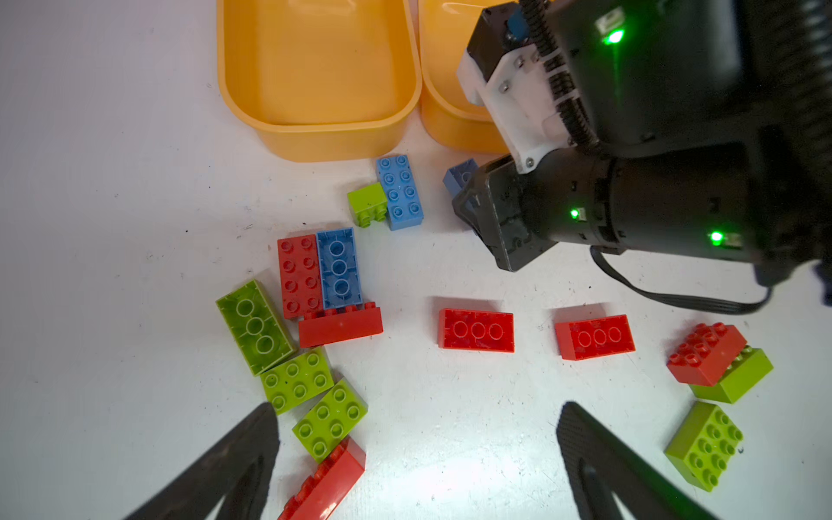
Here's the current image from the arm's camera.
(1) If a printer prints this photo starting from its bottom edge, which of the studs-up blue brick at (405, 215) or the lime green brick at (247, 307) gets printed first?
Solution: the lime green brick
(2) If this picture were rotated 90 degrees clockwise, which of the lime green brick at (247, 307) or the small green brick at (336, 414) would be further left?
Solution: the small green brick
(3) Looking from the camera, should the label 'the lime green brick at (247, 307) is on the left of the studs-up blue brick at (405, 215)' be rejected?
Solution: no
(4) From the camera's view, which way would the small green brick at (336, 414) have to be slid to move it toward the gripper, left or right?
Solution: right
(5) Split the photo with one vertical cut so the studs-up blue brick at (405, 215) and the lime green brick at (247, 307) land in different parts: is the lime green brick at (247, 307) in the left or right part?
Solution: left
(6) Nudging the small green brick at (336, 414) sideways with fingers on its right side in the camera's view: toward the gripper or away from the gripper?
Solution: away from the gripper
